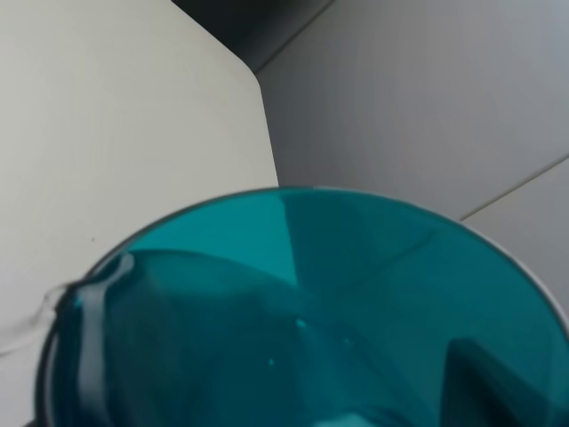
Q: Measured from the camera, is the point at (x=348, y=36) farther than the point at (x=29, y=324)?
A: Yes
Q: What is the depth value of the point at (x=15, y=96)? Use m. Number only.
A: 0.304
Q: Looking at this photo, what's the depth of the point at (x=187, y=50)? Use m. Number only.
A: 0.485
Q: please estimate depth for the point at (x=463, y=76)
Use m. Number only.
A: 0.489
